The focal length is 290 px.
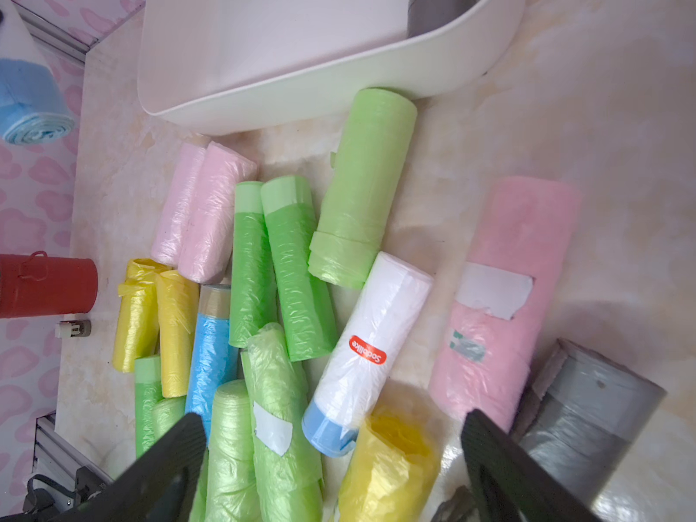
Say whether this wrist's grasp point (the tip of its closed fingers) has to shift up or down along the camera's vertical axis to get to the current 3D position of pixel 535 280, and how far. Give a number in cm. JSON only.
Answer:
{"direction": "up", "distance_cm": 4.2}

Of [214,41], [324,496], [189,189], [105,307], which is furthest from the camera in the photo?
[105,307]

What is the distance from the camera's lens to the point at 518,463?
0.07m

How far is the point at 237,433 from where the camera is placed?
10.02 inches

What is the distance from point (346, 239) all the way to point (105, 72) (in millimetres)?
621

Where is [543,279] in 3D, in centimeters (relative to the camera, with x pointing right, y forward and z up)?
(10.1, 16.0, -0.9)

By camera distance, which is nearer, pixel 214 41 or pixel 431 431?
pixel 431 431

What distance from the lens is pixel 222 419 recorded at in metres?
0.26

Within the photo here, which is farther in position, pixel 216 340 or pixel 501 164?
pixel 216 340

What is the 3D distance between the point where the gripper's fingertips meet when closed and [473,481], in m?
0.04

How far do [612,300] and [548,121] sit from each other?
112 millimetres

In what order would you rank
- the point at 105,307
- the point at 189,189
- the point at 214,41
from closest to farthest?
the point at 189,189 < the point at 214,41 < the point at 105,307

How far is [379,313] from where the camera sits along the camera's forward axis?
8.03 inches

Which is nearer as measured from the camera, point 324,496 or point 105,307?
point 324,496

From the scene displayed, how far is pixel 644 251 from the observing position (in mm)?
181

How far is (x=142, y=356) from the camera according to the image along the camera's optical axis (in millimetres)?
354

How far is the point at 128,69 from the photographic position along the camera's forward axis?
1.549ft

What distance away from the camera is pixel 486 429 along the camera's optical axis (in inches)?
3.36

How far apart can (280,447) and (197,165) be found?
27.0 cm

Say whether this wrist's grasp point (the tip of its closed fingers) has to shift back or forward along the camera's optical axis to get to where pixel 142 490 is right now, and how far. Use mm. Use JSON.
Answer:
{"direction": "back", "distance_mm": 32}

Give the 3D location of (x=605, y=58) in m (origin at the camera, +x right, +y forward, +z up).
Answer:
(0.159, 0.194, 0.117)

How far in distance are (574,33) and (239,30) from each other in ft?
1.08

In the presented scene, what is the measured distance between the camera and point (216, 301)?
0.28 meters

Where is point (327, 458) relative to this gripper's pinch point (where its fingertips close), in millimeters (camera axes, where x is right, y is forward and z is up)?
(-13, 165, -114)

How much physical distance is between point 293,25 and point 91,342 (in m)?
0.56

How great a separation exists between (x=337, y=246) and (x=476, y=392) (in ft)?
0.39

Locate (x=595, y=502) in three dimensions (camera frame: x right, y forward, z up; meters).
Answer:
(0.145, 0.182, -0.132)
